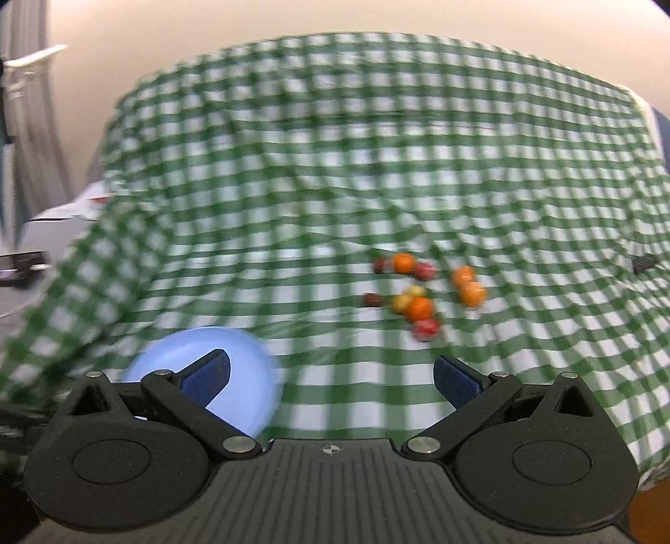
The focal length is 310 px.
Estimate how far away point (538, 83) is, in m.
0.552
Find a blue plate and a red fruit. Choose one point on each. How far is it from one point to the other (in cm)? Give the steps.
Blue plate: at (247, 403), depth ≈ 31.8 cm
Red fruit: at (424, 329), depth ≈ 38.2 cm
Offset in the image plane ≈ 22.2 cm
Depth offset = 38.2 - 31.8 = 6.4 cm
Straight-line distance = √(offset in the image plane² + depth offset²) = √(22.2² + 6.4²) = 23.1 cm
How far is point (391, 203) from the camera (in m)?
0.619
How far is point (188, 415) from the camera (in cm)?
6.5
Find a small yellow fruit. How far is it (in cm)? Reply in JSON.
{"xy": [401, 301], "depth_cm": 42.9}
